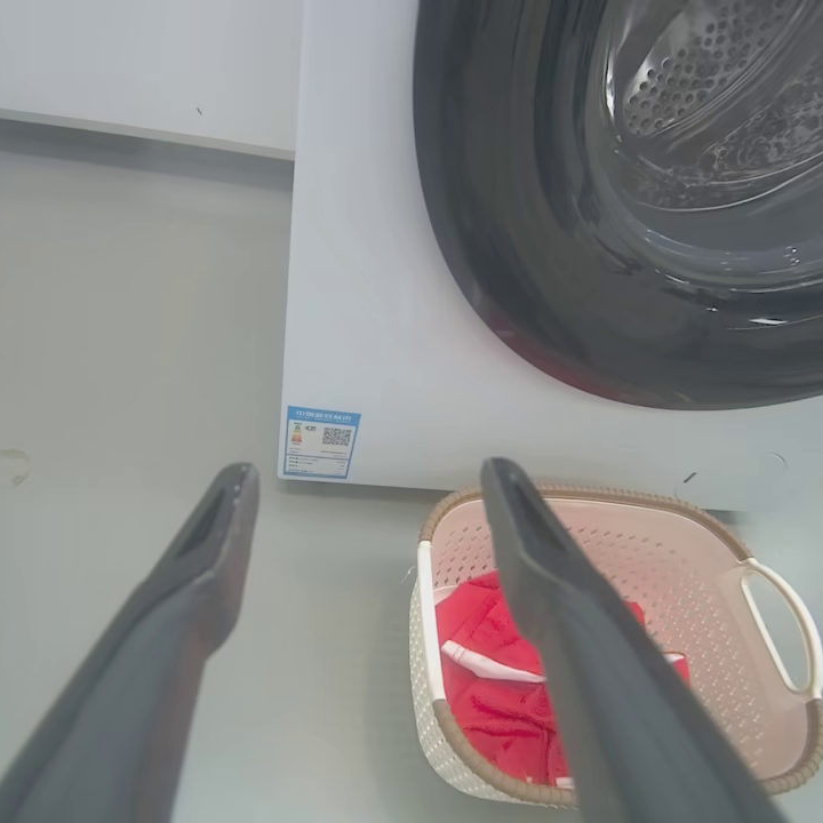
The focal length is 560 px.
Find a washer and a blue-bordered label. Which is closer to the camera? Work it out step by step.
Washer: pixel (682, 221), depth ≈ 37.6 cm
Blue-bordered label: pixel (321, 430), depth ≈ 53.5 cm
Compare the depths: 37.6 < 53.5
Closer: washer
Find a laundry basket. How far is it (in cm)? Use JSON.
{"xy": [662, 550], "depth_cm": 53.3}
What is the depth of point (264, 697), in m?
0.475
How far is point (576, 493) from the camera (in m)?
0.497
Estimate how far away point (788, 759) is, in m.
0.384
